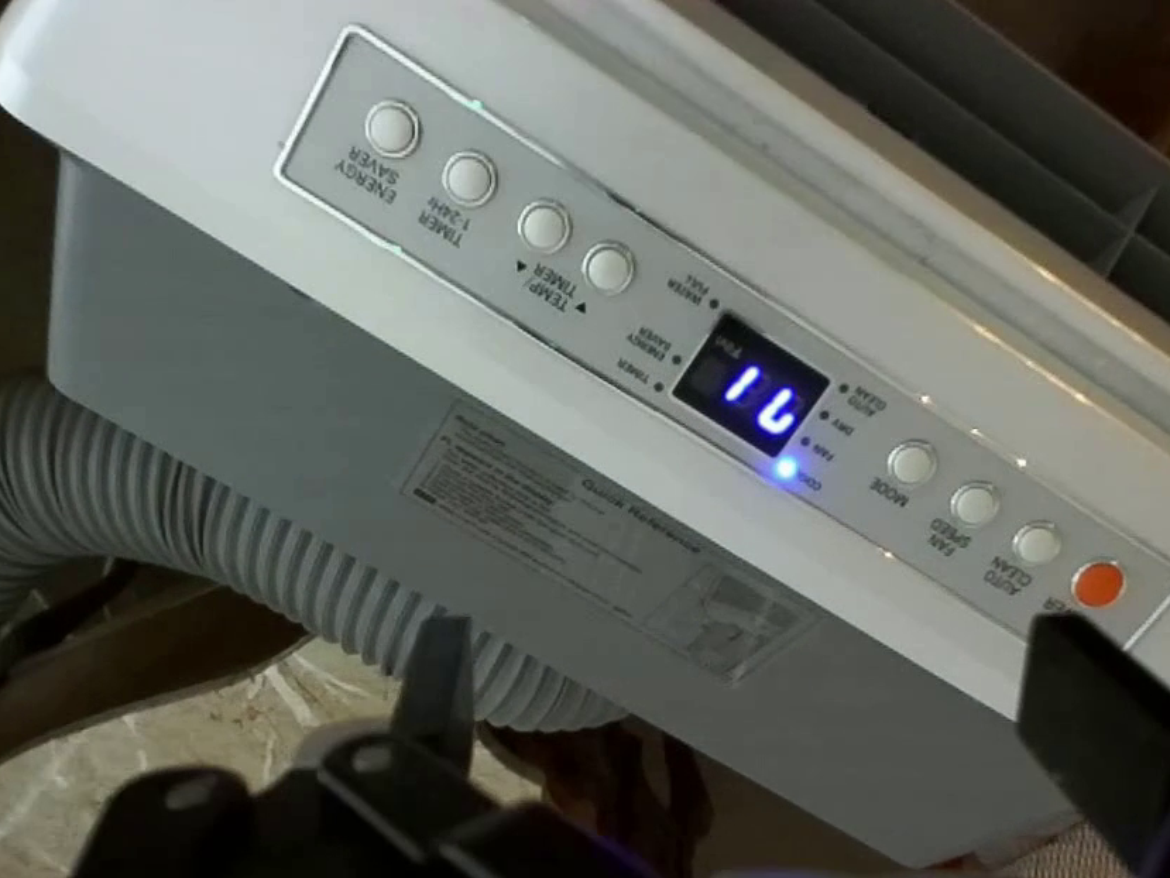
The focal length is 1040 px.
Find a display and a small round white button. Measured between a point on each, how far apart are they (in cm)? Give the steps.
Display: at (750, 386), depth: about 31.9 cm
Small round white button: at (391, 124), depth: about 29.4 cm
Gap across the image: about 12.8 cm
Depth gap = 31.9 - 29.4 = 2.5 cm
Total distance = sqrt(gap across the image^2 + depth gap^2) = sqrt(12.8^2 + 2.5^2) = 13.0 cm
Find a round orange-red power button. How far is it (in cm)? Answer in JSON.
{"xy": [1100, 580], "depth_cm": 33.8}
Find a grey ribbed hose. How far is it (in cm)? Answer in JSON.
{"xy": [21, 489], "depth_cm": 64.4}
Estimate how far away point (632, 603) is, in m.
0.396
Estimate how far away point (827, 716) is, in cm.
41.1
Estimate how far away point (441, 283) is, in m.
0.310
